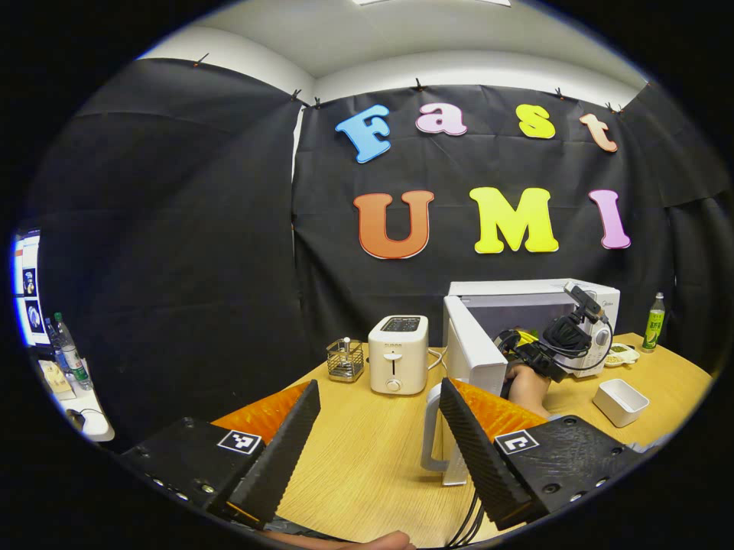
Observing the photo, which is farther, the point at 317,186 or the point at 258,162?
the point at 317,186

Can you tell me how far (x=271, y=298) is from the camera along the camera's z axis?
0.852m

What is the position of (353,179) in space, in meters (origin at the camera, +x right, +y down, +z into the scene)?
(-0.059, -0.432, 0.913)

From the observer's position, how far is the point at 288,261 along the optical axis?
923 millimetres

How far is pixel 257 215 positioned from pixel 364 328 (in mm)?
636

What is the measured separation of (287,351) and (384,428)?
65.0 cm

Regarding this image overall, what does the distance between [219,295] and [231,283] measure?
0.061 m

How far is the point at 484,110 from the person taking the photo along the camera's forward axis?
733 millimetres

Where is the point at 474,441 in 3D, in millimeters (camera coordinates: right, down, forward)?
(43, 79, 71)

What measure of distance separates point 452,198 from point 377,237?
0.324 metres

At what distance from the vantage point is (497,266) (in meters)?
0.765

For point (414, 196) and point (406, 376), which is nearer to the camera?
point (406, 376)

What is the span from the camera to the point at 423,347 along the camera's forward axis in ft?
1.474

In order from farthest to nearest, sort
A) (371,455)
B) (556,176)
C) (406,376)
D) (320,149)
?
(320,149) → (556,176) → (406,376) → (371,455)

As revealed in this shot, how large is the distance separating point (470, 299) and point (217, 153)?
94.9 centimetres

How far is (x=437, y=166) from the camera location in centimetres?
82.2

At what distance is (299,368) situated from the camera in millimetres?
915

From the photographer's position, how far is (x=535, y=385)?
24.0 cm

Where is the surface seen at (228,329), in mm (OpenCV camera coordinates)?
(-468, 204, 712)

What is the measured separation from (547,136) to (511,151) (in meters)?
0.228

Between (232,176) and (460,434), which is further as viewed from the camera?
(232,176)

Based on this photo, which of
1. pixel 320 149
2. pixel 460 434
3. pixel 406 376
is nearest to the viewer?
pixel 460 434

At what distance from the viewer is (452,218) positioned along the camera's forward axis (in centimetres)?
81.2
